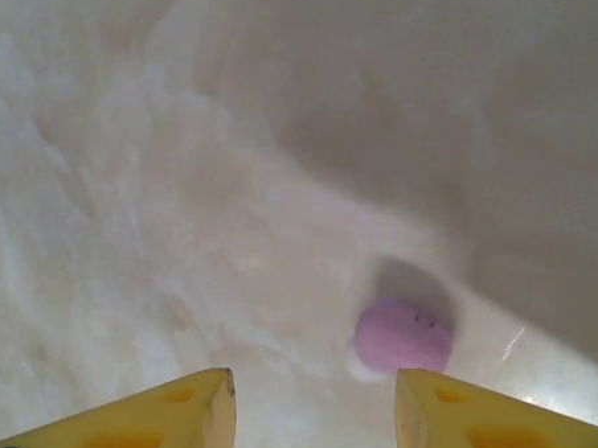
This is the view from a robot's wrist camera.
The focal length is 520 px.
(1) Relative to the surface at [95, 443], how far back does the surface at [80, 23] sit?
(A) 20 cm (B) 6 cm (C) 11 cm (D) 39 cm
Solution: (C) 11 cm
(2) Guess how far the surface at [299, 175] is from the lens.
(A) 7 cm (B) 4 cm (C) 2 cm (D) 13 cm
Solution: (D) 13 cm
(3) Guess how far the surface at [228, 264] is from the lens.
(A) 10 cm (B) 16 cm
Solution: (B) 16 cm
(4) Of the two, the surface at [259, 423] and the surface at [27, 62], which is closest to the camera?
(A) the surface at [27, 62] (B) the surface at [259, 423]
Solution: (B) the surface at [259, 423]
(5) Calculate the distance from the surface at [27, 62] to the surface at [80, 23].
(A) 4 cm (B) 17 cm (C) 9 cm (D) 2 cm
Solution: (A) 4 cm
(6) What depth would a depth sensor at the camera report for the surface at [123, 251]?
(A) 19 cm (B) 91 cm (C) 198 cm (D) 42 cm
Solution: (A) 19 cm
